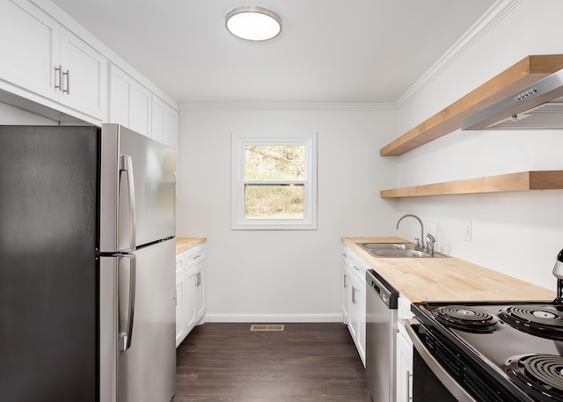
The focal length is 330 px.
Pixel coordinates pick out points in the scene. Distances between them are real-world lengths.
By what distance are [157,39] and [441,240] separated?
103 inches

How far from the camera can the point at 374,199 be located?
145 inches

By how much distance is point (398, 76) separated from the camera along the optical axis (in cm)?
288

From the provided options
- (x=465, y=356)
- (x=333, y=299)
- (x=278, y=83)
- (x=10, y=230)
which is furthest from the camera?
(x=333, y=299)

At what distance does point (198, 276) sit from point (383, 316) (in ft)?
6.98

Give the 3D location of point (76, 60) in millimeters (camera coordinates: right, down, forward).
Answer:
(-1261, -864, 2008)

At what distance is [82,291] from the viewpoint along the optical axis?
4.94 feet

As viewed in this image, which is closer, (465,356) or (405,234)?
(465,356)

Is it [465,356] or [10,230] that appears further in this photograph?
[10,230]

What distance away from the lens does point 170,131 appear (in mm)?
3449

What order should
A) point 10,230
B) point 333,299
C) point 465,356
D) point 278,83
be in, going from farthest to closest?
point 333,299 > point 278,83 > point 10,230 > point 465,356

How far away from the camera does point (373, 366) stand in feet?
6.84

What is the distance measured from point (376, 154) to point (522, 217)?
80.9 inches

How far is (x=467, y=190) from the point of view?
6.11ft

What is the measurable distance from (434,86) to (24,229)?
9.68 ft

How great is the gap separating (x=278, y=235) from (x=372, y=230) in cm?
106

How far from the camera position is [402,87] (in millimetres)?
3146

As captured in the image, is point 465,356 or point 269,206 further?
point 269,206

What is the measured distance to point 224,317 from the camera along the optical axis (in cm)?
366

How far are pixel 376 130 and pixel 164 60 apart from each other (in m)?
2.31

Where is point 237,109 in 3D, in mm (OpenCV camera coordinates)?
(-490, -1029, 3680)

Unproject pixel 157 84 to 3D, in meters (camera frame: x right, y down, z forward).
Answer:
(-1.16, -1.10, 3.06)

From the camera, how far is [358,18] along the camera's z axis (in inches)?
76.7
